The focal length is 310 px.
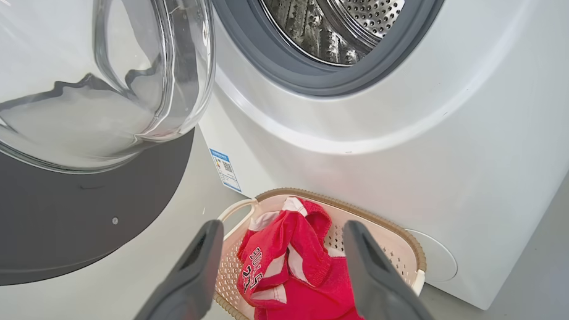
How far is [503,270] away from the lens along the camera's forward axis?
37.0 centimetres

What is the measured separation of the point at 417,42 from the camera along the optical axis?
315mm

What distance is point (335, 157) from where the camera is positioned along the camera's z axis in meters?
0.45

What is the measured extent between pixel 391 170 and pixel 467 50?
160mm

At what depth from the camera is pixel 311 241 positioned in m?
0.41

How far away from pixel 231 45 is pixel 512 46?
1.195ft

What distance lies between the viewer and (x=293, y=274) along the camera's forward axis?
1.397 feet

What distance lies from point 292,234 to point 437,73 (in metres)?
0.26

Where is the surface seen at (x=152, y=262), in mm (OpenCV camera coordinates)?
(-286, 222, 632)

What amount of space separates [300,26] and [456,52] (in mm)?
413

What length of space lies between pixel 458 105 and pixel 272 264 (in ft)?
0.94

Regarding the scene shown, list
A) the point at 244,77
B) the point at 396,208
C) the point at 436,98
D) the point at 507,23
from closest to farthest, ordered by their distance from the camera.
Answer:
the point at 507,23, the point at 436,98, the point at 396,208, the point at 244,77

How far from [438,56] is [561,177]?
155 millimetres

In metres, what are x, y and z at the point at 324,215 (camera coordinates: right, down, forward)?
(0.062, 0.088, 0.480)

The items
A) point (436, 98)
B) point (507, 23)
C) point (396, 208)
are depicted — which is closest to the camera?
point (507, 23)

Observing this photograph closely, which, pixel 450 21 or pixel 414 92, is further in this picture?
pixel 414 92

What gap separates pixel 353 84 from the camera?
0.38 meters

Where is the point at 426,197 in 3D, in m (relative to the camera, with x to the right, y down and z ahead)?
(0.176, 0.047, 0.382)

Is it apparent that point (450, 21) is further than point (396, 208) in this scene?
No

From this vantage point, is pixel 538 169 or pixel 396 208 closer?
pixel 538 169

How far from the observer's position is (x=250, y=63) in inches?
18.98

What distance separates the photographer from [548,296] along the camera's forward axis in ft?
1.47

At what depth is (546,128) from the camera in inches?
10.37
